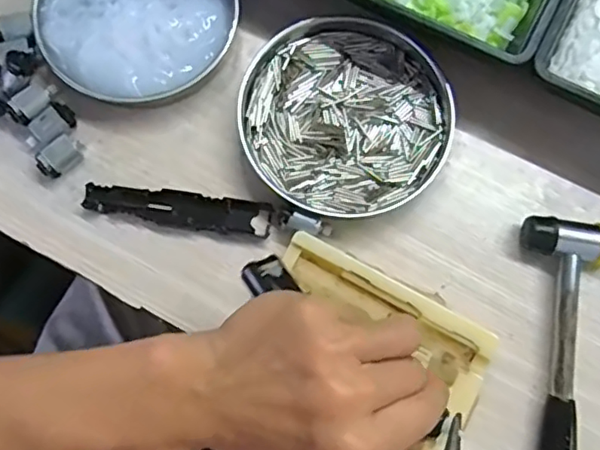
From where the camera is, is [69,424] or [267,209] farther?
[267,209]

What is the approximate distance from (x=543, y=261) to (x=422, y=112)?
124 millimetres

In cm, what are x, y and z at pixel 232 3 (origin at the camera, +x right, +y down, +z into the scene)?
(-4.6, -15.0, 40.4)

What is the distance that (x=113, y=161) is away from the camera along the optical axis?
0.400 meters

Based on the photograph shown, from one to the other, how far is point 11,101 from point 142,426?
0.235 metres

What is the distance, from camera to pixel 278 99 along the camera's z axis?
0.396m

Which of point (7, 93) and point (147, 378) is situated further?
point (7, 93)

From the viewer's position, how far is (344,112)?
1.298 ft

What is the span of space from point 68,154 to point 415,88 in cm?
23.3

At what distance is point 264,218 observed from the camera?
0.385 m

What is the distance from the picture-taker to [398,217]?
1.274 ft

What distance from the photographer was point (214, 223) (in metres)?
0.386

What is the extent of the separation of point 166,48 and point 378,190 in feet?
0.552

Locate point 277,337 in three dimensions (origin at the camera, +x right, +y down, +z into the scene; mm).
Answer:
(-10, 50, 268)

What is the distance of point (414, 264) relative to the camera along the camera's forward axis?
382mm

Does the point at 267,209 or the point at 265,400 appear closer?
the point at 265,400

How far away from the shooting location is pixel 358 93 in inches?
15.75

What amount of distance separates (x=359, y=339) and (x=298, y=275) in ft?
0.365

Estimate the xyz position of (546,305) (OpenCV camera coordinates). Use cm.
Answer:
(15.4, 5.1, 37.2)

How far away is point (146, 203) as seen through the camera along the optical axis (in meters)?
0.386

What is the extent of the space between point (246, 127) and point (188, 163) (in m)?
0.046
